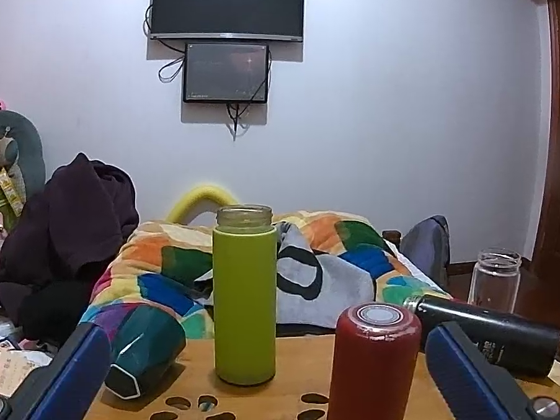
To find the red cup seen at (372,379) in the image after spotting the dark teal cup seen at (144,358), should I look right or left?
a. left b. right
b
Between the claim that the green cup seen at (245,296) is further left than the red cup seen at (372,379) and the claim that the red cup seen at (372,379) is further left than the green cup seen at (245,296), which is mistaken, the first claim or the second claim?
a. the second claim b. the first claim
a
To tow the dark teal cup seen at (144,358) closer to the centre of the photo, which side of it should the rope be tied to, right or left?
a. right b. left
a
